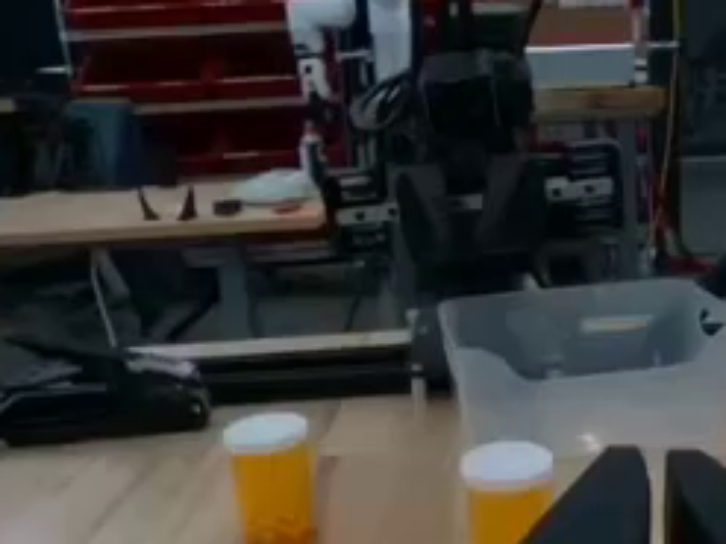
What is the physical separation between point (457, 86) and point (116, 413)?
357mm

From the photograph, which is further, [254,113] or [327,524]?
[254,113]

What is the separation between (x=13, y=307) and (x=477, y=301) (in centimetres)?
386.3

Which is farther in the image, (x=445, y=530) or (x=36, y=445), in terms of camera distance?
(x=36, y=445)

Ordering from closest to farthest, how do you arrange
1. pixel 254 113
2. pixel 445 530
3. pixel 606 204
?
pixel 445 530 < pixel 606 204 < pixel 254 113

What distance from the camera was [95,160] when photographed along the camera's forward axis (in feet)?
11.986

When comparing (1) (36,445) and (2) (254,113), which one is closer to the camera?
(1) (36,445)

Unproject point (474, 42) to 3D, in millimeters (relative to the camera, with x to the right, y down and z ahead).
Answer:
(74, -146, 621)

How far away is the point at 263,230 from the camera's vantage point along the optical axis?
7.107 feet

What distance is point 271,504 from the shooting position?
1.759 ft

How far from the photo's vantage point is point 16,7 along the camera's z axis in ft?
16.581

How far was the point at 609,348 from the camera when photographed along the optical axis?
28.38 inches

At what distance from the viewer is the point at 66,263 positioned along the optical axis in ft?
13.545

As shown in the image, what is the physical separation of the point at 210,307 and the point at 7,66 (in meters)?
1.845

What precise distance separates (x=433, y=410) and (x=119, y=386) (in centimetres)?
22.8

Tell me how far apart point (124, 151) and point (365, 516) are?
3282mm

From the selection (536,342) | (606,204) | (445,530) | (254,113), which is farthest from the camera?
(254,113)

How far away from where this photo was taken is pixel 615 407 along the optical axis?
0.593 metres

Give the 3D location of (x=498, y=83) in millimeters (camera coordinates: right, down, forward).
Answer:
(83, -114, 584)

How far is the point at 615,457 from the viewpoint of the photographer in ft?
0.323

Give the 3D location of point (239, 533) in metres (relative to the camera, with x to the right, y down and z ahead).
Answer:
(-0.068, 0.151, 0.566)

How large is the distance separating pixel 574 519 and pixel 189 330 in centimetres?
397.3

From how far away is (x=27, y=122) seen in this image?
3980 mm
